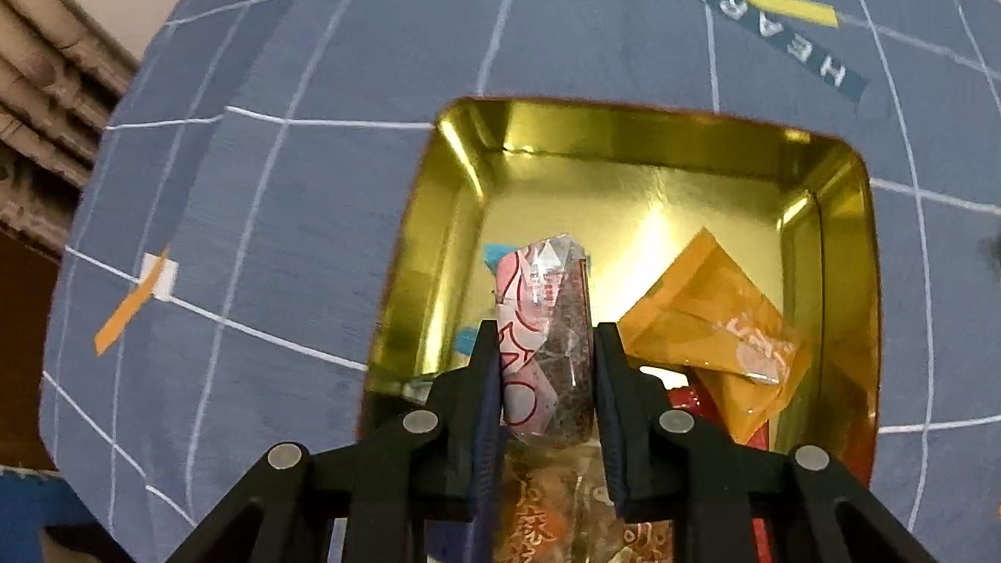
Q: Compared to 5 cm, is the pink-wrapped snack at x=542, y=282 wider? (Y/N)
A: N
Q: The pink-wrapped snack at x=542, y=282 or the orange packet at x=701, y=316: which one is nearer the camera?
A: The pink-wrapped snack is nearer the lens.
